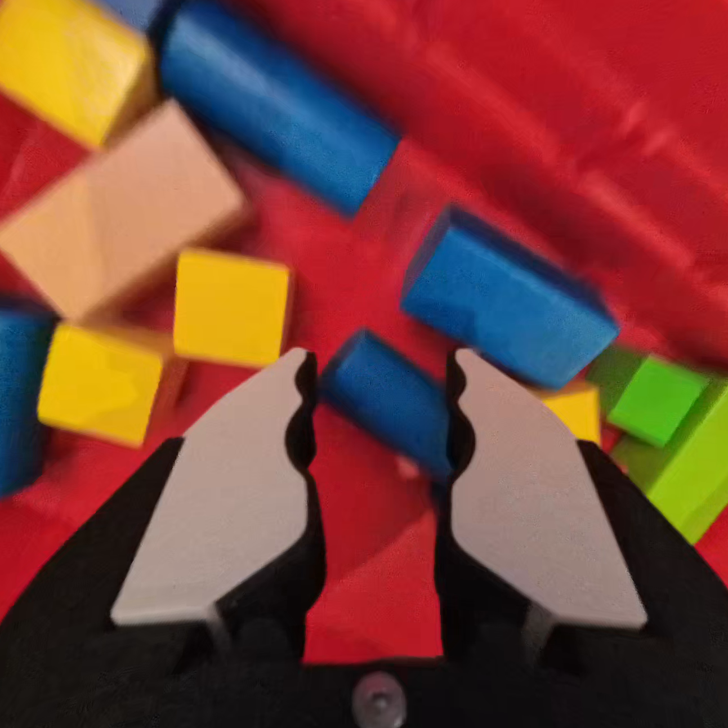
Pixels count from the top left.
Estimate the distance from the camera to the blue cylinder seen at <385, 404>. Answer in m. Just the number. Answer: 0.139
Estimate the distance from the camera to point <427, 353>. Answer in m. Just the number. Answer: 0.170
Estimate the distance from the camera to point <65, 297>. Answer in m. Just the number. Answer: 0.130
